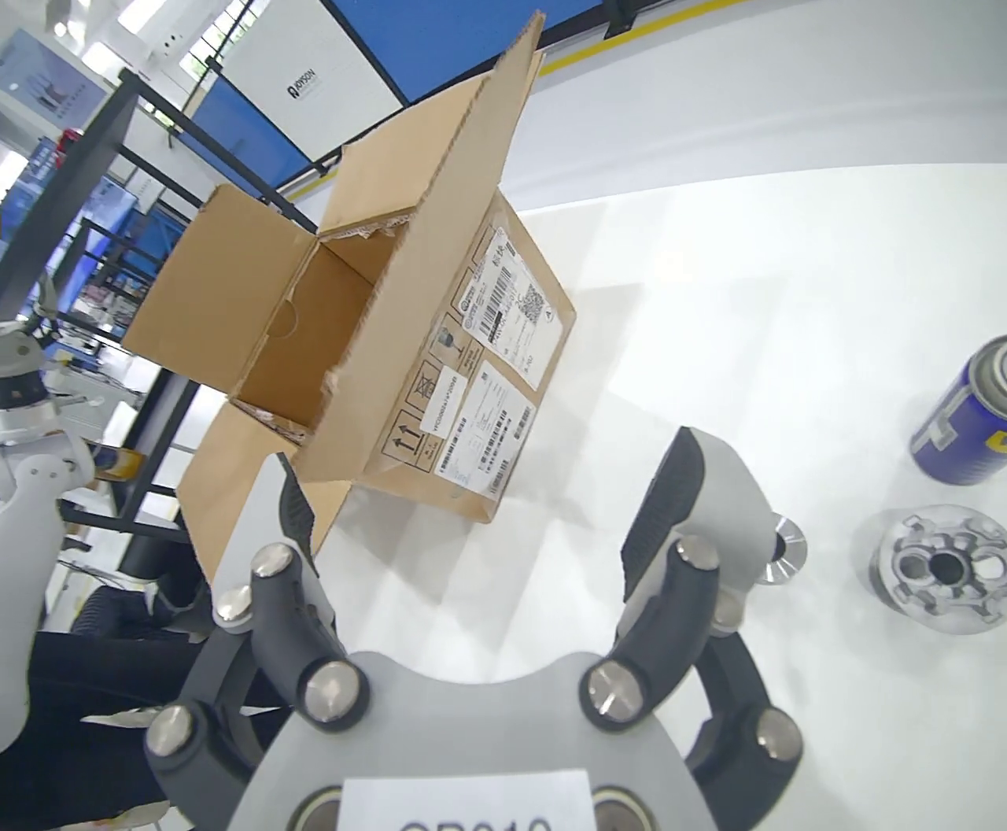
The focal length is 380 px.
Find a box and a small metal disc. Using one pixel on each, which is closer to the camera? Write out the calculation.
Box: pixel (472, 371), depth ≈ 31.4 cm
Small metal disc: pixel (786, 551), depth ≈ 19.6 cm
Depths: 19.6 < 31.4
Closer: small metal disc
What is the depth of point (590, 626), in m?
0.290
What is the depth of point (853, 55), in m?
0.991
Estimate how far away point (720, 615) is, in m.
0.076
